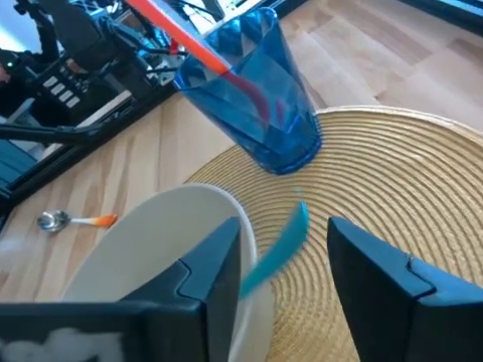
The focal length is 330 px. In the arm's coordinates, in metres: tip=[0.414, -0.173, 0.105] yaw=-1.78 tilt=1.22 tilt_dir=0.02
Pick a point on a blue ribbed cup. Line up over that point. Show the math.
Blue ribbed cup: pixel (264, 91)
Going straight down, the gripper lands at: (385, 338)
Error right in the picture ≈ -0.019 m
Error up in the picture ≈ 0.138 m
Picture right, in the arm's axes = (cos(yaw), sin(yaw)) = (cos(-1.78), sin(-1.78)) = (-0.208, -0.978)
Picture up, in the arm's axes = (-sin(yaw), cos(yaw)) = (0.978, -0.208)
Move = error right × picture right + error up × picture up = -0.019 × (-0.208, -0.978) + 0.138 × (0.978, -0.208) = (0.139, -0.010) m
New position = tip + move = (0.414, -0.173) + (0.139, -0.010) = (0.553, -0.183) m
Distance to move = √(0.139² + (-0.010)²) = 0.139 m
Lined up already (within 0.02 m)? 0.139 ≥ 0.02, so no
